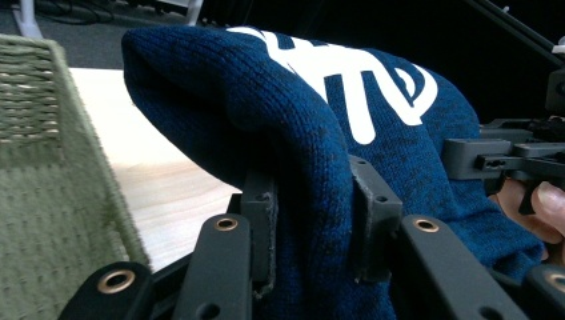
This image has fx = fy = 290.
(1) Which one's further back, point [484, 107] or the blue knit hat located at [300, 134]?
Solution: point [484, 107]
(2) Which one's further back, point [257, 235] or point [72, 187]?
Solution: point [72, 187]
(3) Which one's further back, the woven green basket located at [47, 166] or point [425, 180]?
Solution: woven green basket located at [47, 166]
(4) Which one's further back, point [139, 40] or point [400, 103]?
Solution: point [400, 103]
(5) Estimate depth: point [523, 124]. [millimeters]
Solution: 217
